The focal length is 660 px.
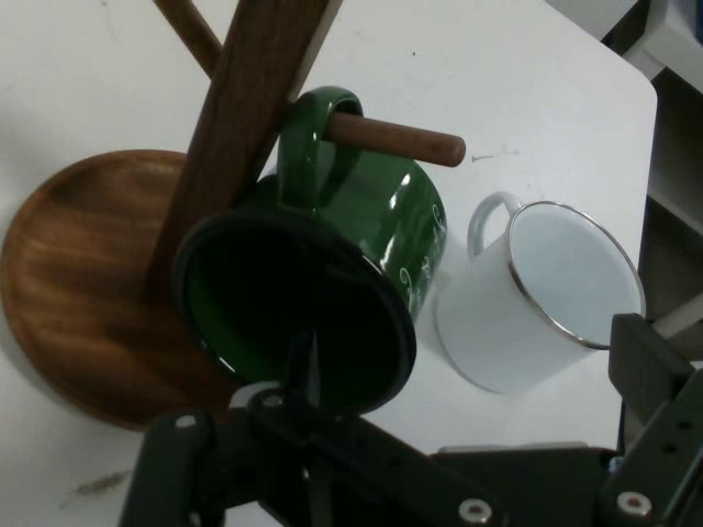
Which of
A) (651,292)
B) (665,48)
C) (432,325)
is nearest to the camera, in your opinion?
(432,325)

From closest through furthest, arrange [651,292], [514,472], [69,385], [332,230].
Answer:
1. [514,472]
2. [332,230]
3. [69,385]
4. [651,292]

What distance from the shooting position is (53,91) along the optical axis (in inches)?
13.69

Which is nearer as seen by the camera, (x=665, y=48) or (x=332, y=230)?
(x=332, y=230)

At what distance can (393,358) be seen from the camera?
0.23 m

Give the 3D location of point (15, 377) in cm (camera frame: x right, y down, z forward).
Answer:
(-13.5, 4.6, 27.0)

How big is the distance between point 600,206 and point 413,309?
338mm

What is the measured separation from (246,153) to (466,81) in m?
0.33

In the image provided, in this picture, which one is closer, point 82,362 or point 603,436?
point 82,362

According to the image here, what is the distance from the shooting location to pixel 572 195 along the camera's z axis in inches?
19.84

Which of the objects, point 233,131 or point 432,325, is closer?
point 233,131

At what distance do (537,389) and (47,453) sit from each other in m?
0.26

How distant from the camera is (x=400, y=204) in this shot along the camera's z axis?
233 millimetres

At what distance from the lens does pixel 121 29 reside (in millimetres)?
389

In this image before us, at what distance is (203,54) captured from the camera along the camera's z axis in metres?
0.22

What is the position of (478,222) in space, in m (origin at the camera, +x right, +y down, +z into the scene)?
(0.076, -0.024, 0.398)

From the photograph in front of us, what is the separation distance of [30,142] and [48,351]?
0.369 feet

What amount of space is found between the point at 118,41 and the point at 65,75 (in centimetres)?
4.3

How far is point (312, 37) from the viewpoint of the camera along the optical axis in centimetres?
19.4

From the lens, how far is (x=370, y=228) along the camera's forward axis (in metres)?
0.22

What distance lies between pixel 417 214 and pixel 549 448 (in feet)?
0.43

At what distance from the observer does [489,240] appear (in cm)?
43.2

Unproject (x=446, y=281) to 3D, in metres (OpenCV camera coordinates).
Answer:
(0.057, 0.012, 0.403)
